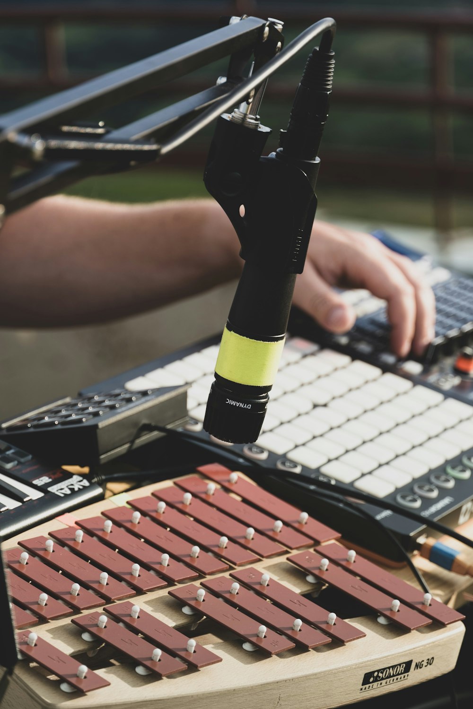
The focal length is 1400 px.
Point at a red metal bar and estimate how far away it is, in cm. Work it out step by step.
Location: (359, 591)
Endpoints: (293, 554), (429, 624)
Span in the image = sqrt((429 - 293)**2 + (624 - 554)**2) = 153 px
Physical span ~ 9.4 cm
Distance = focal length * physical span / span in the image = 1400 * 9.4 / 153 = 86.0 cm
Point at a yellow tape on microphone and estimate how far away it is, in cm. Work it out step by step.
Location: (248, 359)
Endpoints: (218, 354), (278, 365)
Span in the image = sqrt((278 - 218)**2 + (365 - 354)**2) = 61 px
Physical span ~ 3.4 cm
Distance = focal length * physical span / span in the image = 1400 * 3.4 / 61 = 78.0 cm
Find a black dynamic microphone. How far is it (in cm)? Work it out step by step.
Location: (266, 245)
Endpoints: (232, 440), (322, 40)
Span in the image = sqrt((322 - 232)**2 + (440 - 40)**2) = 410 px
Physical span ~ 22.6 cm
Distance = focal length * physical span / span in the image = 1400 * 22.6 / 410 = 77.2 cm
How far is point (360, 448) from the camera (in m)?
1.00
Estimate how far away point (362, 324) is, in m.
1.21
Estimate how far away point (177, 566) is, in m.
0.86
